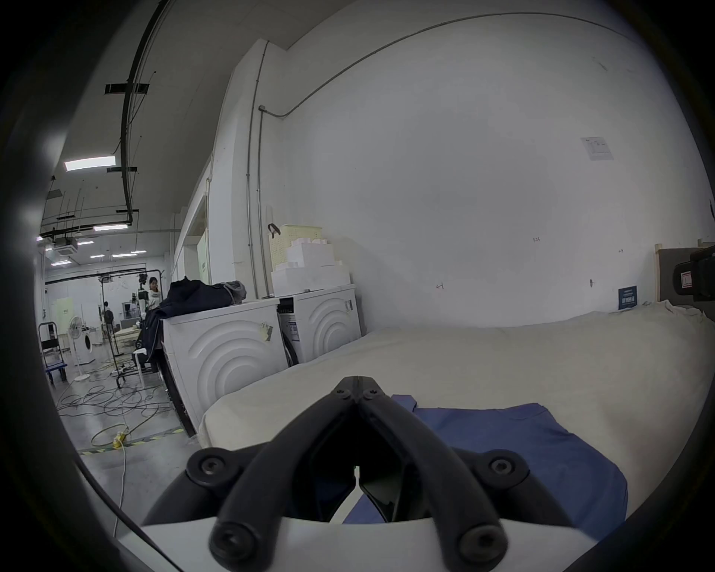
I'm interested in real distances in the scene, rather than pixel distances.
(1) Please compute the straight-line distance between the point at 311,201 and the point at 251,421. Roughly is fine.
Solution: Around 1870 millimeters, point to point.
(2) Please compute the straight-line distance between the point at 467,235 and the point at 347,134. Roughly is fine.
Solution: Around 1364 millimeters, point to point.
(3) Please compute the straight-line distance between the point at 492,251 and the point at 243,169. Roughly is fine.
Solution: Around 2320 millimeters, point to point.
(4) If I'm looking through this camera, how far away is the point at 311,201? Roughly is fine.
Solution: The camera is 1899 millimeters from the point at 311,201.
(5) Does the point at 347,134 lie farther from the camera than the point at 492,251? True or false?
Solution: true
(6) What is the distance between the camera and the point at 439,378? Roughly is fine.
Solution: Close to 628 millimeters.
